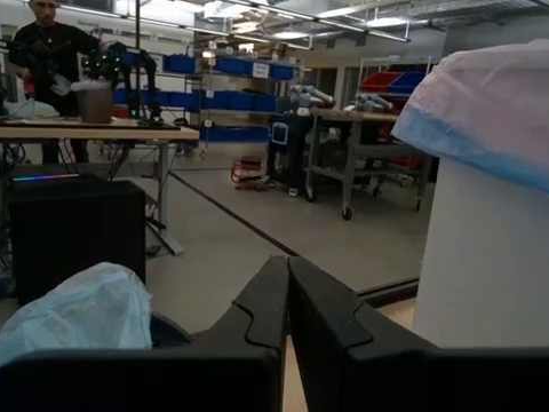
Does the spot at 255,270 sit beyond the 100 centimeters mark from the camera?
yes
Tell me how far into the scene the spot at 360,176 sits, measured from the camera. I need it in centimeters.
406.1 centimeters
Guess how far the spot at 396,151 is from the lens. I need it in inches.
145.0 inches
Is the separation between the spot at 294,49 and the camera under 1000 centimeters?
yes
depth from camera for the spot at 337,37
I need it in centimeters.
530.7 centimeters
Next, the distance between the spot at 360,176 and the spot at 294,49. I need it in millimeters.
2375 millimeters
